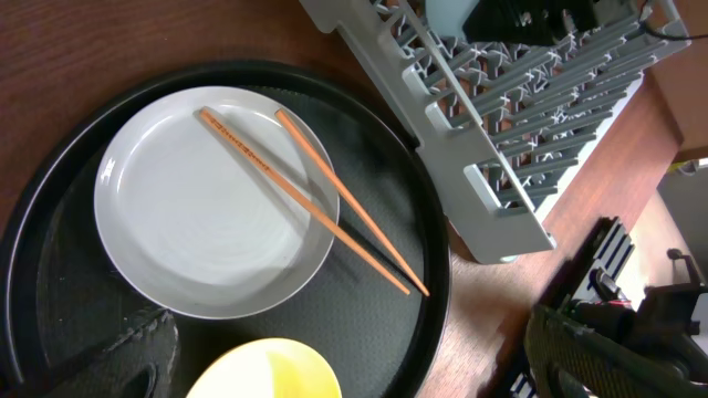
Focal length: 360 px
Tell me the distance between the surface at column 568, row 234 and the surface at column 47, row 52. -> 0.608 m
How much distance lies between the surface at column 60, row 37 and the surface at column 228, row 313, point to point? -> 0.249 m
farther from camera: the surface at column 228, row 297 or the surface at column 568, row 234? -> the surface at column 568, row 234
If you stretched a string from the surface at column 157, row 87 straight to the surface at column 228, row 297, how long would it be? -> 0.176 m
